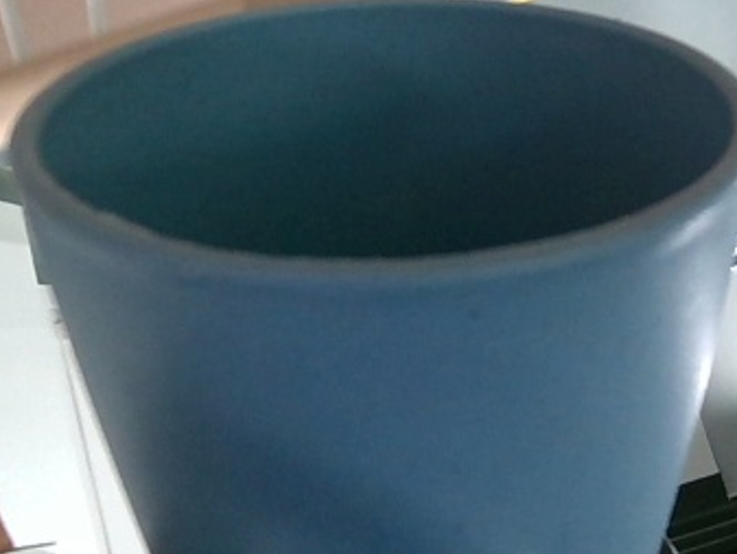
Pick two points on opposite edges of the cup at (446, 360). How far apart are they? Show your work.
Physical size ≈ 6.4 cm
Opposite edges: (79, 360), (709, 360)
Apparent size = 709 - 79 = 630 px
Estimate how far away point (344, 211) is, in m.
0.130
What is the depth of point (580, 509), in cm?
8.7
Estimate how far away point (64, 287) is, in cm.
7.7
